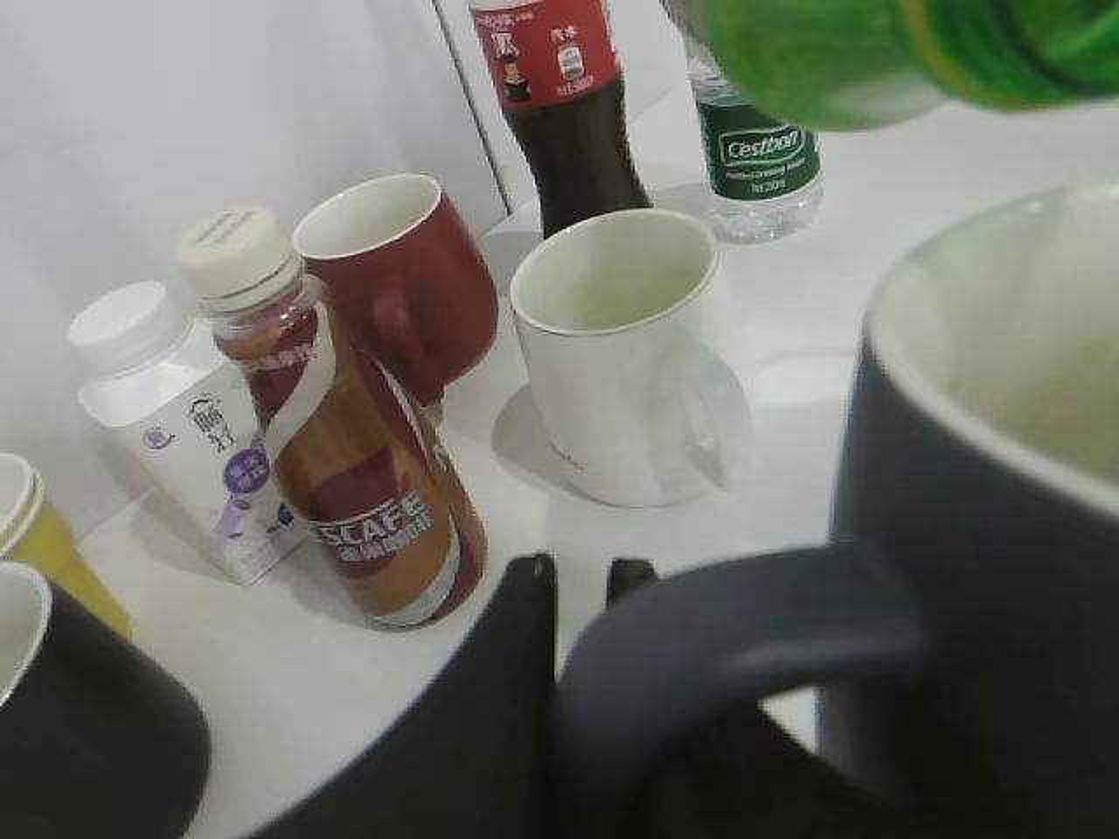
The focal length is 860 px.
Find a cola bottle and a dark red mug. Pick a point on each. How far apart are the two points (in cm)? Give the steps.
Cola bottle: pixel (560, 105), depth ≈ 39.6 cm
Dark red mug: pixel (396, 271), depth ≈ 39.9 cm
Offset across the image ≈ 10.7 cm
Depth offset = 39.9 − 39.6 = 0.3 cm
Distance = √(offset across the image² + depth offset²) = √(10.7² + 0.3²) = 10.7 cm
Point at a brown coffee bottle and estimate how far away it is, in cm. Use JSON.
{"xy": [340, 439], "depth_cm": 27.5}
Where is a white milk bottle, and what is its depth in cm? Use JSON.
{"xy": [166, 420], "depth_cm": 32.1}
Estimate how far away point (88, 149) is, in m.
0.38
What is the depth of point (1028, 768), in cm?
6.6
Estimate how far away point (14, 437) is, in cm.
39.0
